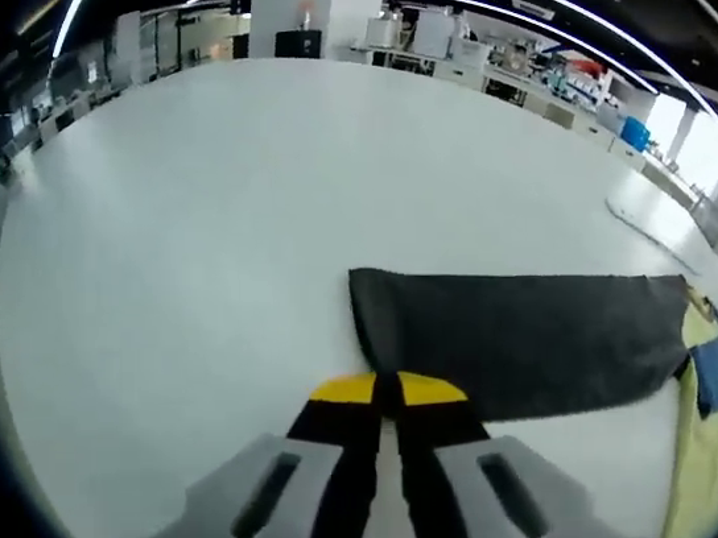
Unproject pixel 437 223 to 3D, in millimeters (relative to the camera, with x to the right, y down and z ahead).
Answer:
(66, -39, 227)

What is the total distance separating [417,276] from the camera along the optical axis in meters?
0.178

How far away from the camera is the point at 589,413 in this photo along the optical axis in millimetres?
112

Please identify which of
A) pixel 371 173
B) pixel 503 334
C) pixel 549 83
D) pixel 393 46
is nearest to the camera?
pixel 503 334

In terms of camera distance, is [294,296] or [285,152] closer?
[294,296]

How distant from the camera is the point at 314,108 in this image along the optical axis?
0.431m

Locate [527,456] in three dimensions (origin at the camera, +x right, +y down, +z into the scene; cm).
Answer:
(4.3, 5.1, 5.1)

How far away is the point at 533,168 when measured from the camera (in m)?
0.344

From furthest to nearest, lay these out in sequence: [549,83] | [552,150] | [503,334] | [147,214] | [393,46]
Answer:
[549,83]
[393,46]
[552,150]
[147,214]
[503,334]

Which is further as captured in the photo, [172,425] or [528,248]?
[528,248]

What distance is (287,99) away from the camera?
0.475 meters

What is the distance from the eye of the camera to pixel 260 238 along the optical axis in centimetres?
19.5

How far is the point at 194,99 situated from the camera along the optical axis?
0.523m

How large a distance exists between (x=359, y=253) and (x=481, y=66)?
7.455 ft

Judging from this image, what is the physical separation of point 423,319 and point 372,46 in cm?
245.4

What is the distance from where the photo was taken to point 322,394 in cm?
9.8

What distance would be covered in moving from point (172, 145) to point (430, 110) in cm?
47.1

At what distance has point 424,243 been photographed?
20.8 cm

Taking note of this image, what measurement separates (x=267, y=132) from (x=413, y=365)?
1.169ft

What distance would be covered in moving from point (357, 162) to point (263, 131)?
168mm

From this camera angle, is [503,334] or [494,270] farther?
[494,270]

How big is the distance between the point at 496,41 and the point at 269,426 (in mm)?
6459

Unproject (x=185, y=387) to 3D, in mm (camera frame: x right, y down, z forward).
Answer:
(-92, 62, 116)
